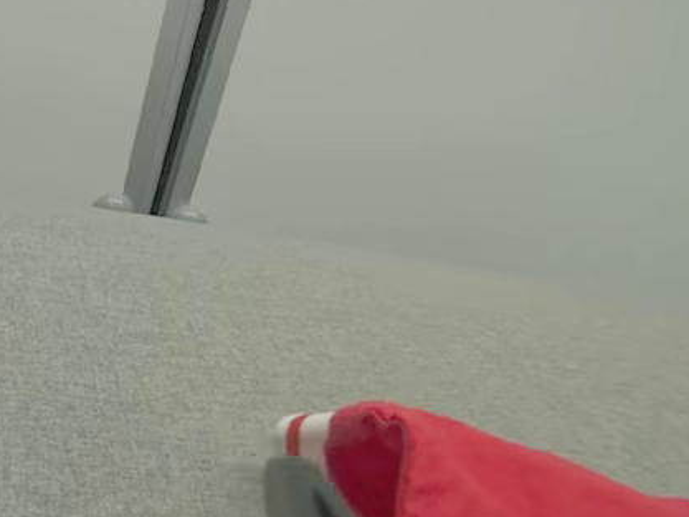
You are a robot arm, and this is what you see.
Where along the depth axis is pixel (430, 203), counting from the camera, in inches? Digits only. 33
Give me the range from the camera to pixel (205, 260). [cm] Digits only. 37
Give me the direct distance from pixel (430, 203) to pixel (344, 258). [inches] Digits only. 17
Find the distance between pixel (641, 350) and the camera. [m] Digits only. 0.44
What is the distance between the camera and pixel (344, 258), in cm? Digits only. 43
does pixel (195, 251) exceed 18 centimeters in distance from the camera Yep.
